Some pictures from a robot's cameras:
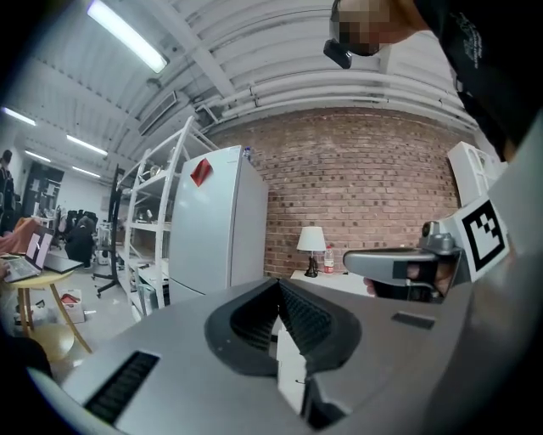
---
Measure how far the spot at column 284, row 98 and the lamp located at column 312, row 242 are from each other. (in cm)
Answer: 151.6 centimeters
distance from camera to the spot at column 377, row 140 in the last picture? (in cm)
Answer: 98.1 centimeters
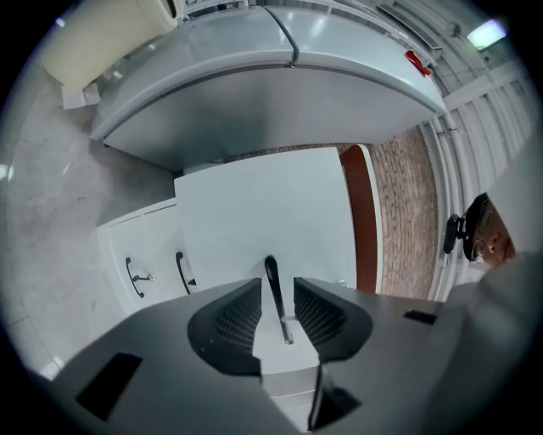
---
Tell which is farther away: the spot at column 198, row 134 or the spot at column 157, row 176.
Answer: the spot at column 157, row 176
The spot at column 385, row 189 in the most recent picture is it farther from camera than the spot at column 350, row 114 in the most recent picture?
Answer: yep
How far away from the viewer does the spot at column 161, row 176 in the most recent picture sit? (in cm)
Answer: 58.2 centimeters
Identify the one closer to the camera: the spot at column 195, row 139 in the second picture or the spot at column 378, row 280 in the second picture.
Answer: the spot at column 378, row 280 in the second picture
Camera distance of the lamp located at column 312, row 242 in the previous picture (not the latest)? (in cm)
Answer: 83.2 centimeters
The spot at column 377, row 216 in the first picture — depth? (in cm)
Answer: 90.6 centimeters
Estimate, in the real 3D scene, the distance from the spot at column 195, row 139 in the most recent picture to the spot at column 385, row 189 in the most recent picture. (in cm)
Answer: 127.7 centimeters
